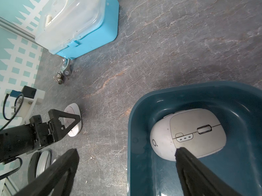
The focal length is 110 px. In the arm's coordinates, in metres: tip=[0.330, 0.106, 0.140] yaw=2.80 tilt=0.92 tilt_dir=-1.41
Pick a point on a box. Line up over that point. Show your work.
Box: pixel (244, 94)
Going straight down, the gripper lands at: (159, 146)
Offset right in the image: about 0.102 m
Offset up in the image: about 0.056 m
Image right, in the arm's axes = (cos(yaw), sin(yaw)) = (cos(2.80), sin(2.80)) = (-0.942, 0.335)
Image up, in the arm's axes = (-sin(yaw), cos(yaw)) = (-0.335, -0.942)
Move = offset right * image right + offset up * image up = 0.102 * (-0.942, 0.335) + 0.056 * (-0.335, -0.942) = (-0.115, -0.019) m
Target = tip + move = (0.330, 0.106) + (-0.115, -0.019) = (0.215, 0.087) m
Distance to move = sqrt((-0.115)^2 + (-0.019)^2) = 0.117 m
Lined up to begin with (within 0.02 m)? 0.117 >= 0.02, so no
